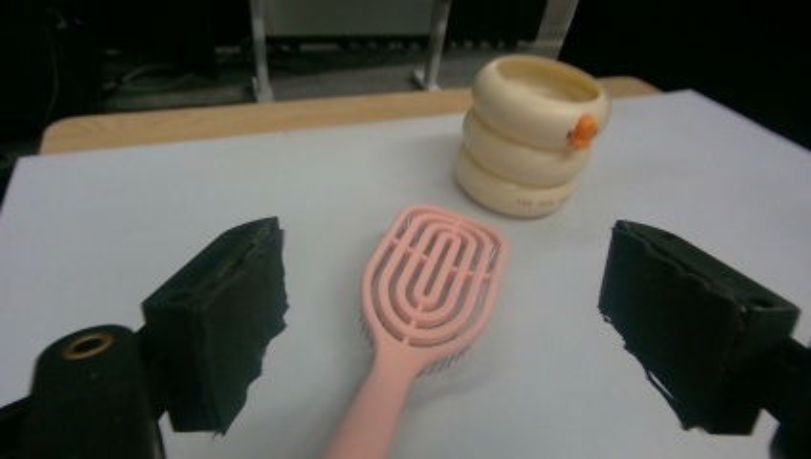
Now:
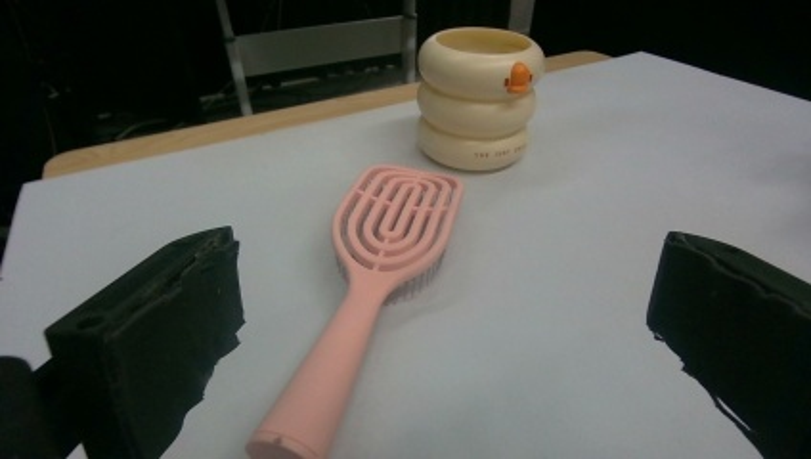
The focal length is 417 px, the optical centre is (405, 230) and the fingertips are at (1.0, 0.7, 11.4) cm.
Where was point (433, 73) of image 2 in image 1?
[488, 107]
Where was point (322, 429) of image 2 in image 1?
out of view
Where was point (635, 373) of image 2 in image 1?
out of view
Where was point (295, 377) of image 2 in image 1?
out of view
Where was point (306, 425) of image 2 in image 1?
out of view
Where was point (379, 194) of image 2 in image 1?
[416, 244]
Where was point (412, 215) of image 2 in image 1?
[450, 278]
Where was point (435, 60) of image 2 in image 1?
[492, 92]
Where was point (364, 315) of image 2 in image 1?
[391, 403]
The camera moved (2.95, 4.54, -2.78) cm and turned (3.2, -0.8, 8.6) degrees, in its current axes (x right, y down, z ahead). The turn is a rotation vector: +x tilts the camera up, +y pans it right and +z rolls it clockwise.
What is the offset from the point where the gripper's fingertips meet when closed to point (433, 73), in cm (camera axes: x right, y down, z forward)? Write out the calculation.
Same point in image 1: (488, 107)
Lens distortion: small
Corrected for the turn = (488, 107) rotated by (-3.2, 0.8, -8.6) degrees = (475, 120)
Shift in y = 120 − 73 = 47 px
Pixels from centre = 120 − 230 = -110 px
Depth = (focal length × move down − pixels from centre × move ahead) / shift = (417 × 4.54 − (-110) × (-2.78)) / 47 = (1893.18 − 305.8) / 47 = 1587.38 / 47 = 33.8 cm
Right of the camera = (x − centre x) × depth / focal length = (433 − 405) × 33.8 / 417 = 2.3 cm
Down from the camera = (y − centre y) × depth / focal length = (73 − 230) × 33.8 / 417 = -12.7 cm
From the fingertips = (right, down, depth) − fingertips = (2.3, -12.7, 33.8) − (1.0, 0.7, 11.4) = (1.3, -13.4, 22.4) cm
If I closed now, would that point be between the fingertips? no
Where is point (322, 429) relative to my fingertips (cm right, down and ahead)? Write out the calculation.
Same point in image 1: out of view, so can't triangulate
Depth ≈ 15.9 cm
Right of the camera = (x − centre x) × depth / focal length = (322 − 405) × 15.9 / 417 = -3.2 cm
Down from the camera = (y − centre y) × depth / focal length = (429 − 230) × 15.9 / 417 = 7.6 cm
From the fingertips = (right, down, depth) − fingertips = (-3.2, 7.6, 15.9) − (1.0, 0.7, 11.4) = (-4.2, 6.9, 4.5) cm
If I closed now, would that point be between the fingertips? no
